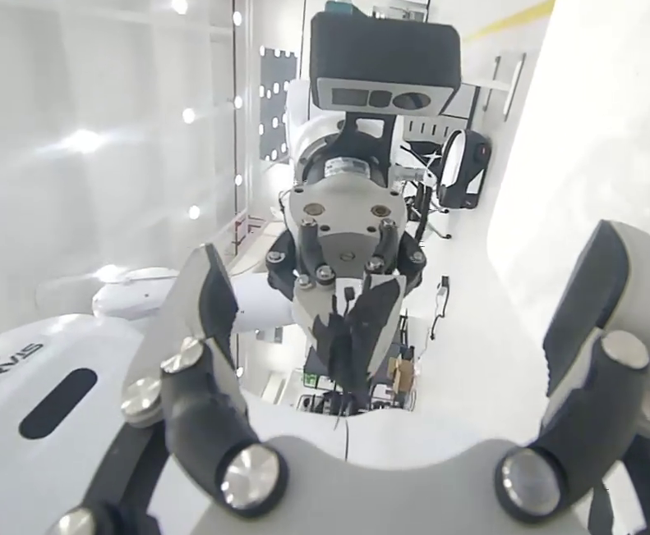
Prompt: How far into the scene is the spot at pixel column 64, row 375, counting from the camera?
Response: approx. 413 mm

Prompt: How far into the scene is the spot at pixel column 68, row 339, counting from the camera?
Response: approx. 440 mm

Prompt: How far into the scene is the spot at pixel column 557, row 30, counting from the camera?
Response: approx. 464 mm

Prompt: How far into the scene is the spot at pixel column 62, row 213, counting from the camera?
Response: approx. 5165 mm

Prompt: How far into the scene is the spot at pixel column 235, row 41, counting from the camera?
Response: approx. 7248 mm

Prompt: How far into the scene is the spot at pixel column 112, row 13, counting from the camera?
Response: approx. 4998 mm

